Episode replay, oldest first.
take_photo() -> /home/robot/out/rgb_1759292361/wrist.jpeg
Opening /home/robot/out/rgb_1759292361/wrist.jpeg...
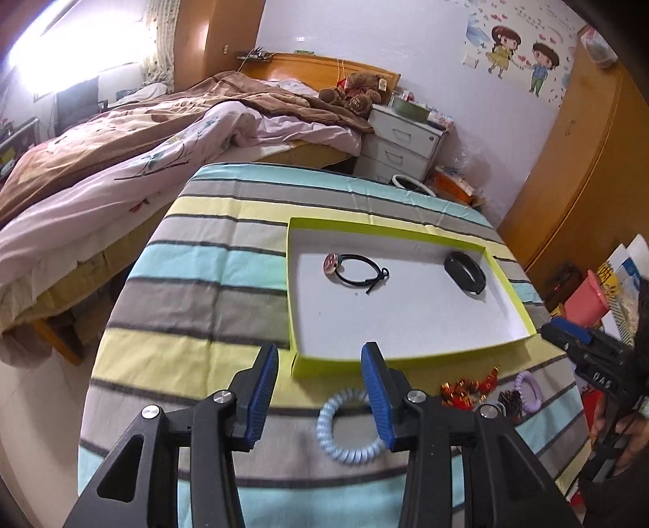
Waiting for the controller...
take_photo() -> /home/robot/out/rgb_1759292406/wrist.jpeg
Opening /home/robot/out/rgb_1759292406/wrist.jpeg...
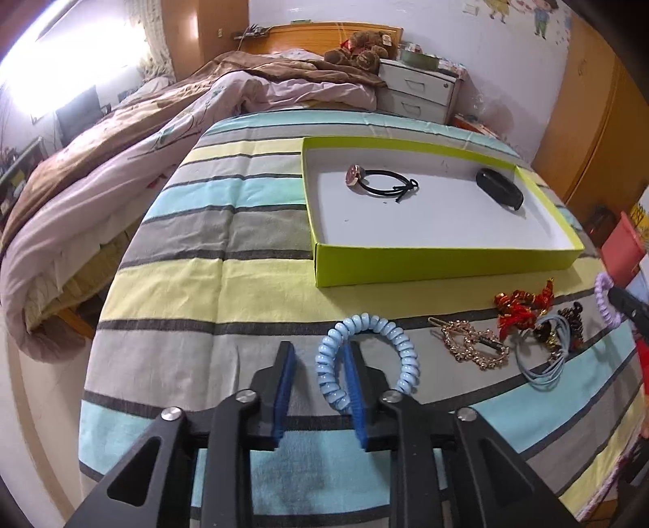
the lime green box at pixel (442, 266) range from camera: 141 mm
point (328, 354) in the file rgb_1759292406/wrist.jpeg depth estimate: 123 mm
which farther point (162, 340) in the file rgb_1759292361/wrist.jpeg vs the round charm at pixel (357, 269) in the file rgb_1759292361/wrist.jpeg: the round charm at pixel (357, 269) in the file rgb_1759292361/wrist.jpeg
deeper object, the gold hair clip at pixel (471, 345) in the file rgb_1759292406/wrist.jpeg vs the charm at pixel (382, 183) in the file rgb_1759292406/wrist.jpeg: the charm
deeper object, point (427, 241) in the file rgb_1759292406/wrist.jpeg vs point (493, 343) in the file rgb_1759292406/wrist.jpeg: point (427, 241) in the file rgb_1759292406/wrist.jpeg
